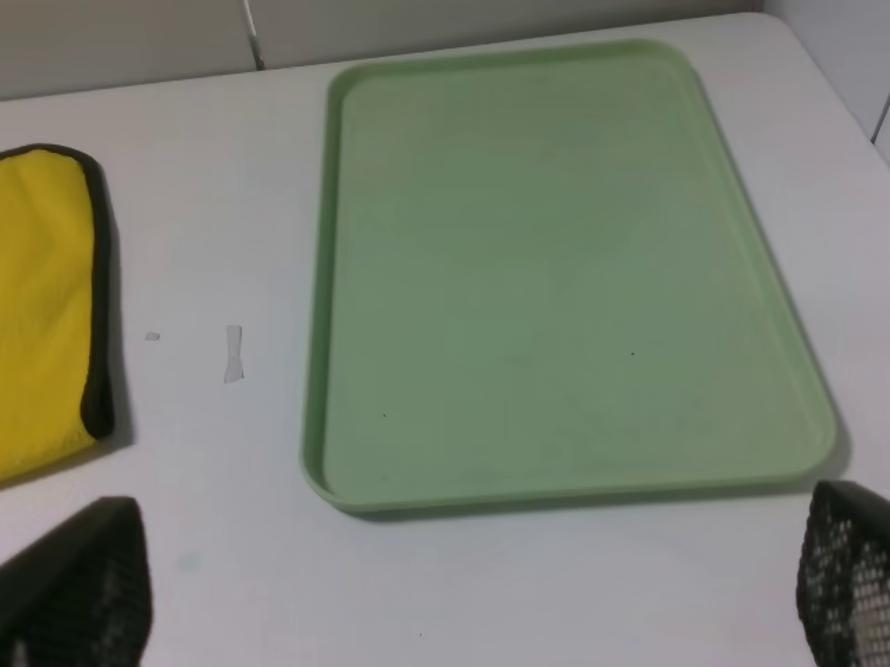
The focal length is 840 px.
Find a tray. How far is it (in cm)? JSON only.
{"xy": [556, 266], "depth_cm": 52.3}
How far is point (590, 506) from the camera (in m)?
0.42
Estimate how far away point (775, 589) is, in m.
0.39
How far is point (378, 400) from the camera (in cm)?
46.4
